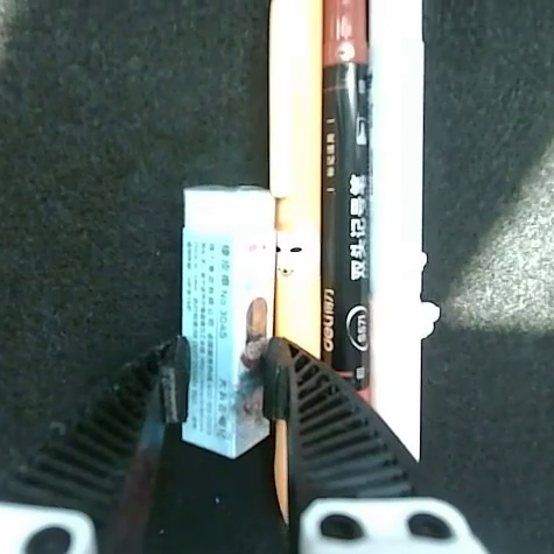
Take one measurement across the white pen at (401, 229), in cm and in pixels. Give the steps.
True size ≈ 1.3 cm
Opposite edges: (371, 229), (421, 229)
Size in the image = 421 - 371 = 50 px
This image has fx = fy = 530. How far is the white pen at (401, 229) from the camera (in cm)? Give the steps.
Distance from the camera = focal length × true size / size in the image = 530 × 1.3 / 50 = 13.8 cm
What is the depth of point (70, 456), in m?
0.093
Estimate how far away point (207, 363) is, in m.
0.133
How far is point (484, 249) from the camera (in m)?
0.143
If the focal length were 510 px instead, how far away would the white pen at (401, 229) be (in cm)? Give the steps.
Distance from the camera = focal length × true size / size in the image = 510 × 1.3 / 50 = 13.3 cm
